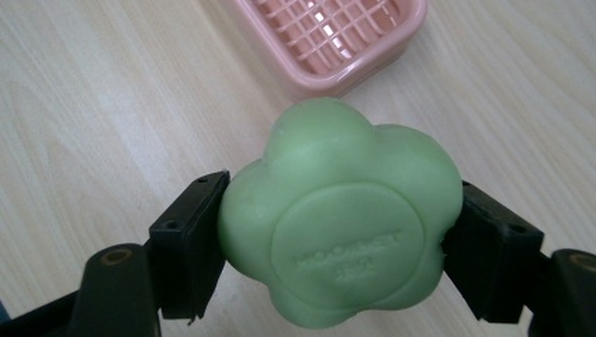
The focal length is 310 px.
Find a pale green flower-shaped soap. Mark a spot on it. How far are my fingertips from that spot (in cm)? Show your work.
Where the fingertips would meet: pixel (321, 186), depth ~ 11.2 cm
Pale green flower-shaped soap: pixel (340, 209), depth ~ 6.7 cm
Ahead = object depth - fingertip depth = 6.7 - 11.2 = -4.5 cm
Right of the fingertips ~ 0.1 cm
Down from the fingertips ~ 0.3 cm
Straight-line distance = sqrt(ahead**2 + right**2 + down**2) = sqrt((-4.5)**2 + 0.1**2 + 0.3**2) = 4.5 cm
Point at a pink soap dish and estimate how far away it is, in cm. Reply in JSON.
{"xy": [325, 41], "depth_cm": 17.3}
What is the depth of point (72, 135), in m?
0.18
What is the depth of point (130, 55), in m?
0.18
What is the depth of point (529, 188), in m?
0.19
